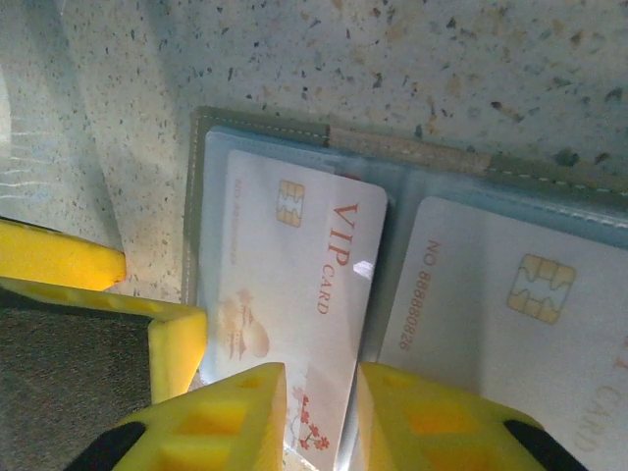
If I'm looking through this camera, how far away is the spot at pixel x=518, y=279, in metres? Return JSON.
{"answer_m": 0.071}
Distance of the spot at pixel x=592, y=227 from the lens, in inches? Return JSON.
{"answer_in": 2.5}
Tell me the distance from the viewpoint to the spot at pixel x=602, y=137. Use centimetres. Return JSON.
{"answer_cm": 6.8}
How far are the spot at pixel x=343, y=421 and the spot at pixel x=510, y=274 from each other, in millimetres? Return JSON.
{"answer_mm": 61}
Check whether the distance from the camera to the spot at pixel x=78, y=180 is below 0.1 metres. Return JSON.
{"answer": false}
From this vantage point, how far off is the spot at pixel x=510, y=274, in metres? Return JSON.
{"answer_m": 0.072}
